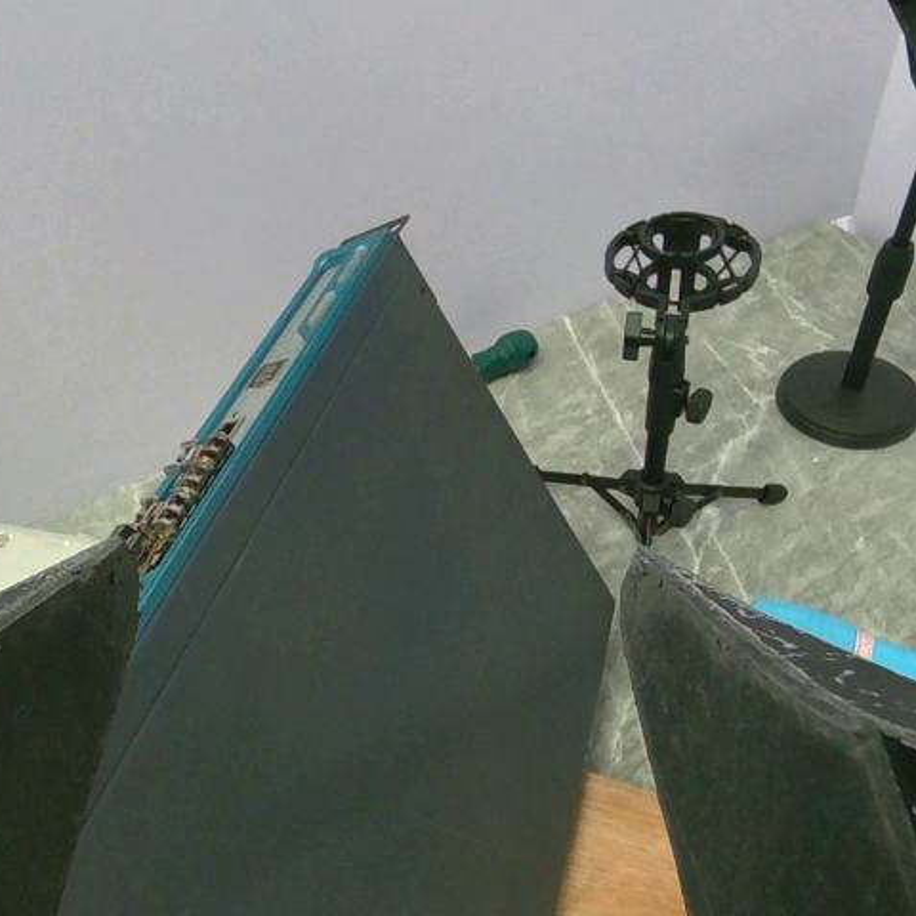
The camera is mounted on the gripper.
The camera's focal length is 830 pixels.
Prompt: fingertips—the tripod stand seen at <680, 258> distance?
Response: 42.1 centimetres

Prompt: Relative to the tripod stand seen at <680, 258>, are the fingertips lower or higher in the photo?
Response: lower

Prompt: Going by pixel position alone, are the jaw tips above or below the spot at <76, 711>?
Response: above

